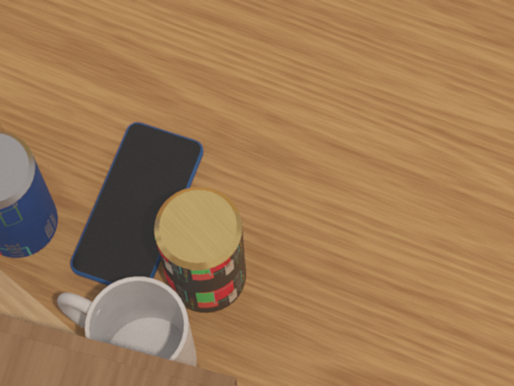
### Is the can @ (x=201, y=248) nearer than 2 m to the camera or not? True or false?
True

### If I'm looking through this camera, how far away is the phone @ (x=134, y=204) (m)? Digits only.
1.143

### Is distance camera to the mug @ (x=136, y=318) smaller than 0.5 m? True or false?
False

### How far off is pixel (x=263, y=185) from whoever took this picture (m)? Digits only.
1.156

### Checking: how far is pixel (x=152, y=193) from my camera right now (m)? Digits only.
1.146

